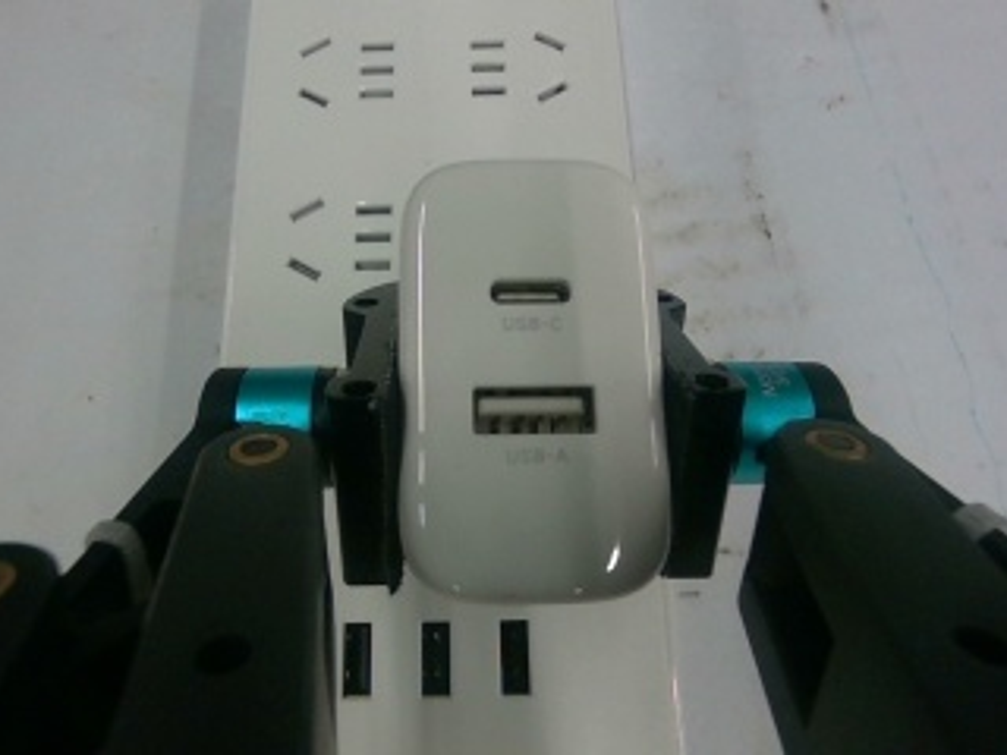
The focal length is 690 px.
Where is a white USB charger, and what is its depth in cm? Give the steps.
Location: (527, 379)
Endpoints: (534, 162), (534, 602)
Apparent span = 602 - 162 = 440 px
True span ~ 6.2 cm
Distance = focal length * true span / apparent span = 690 * 6.2 / 440 = 9.7 cm
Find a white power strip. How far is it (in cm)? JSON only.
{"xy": [432, 127], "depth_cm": 15.1}
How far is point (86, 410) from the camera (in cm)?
16.5
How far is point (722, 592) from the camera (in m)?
0.152
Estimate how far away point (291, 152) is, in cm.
15.0
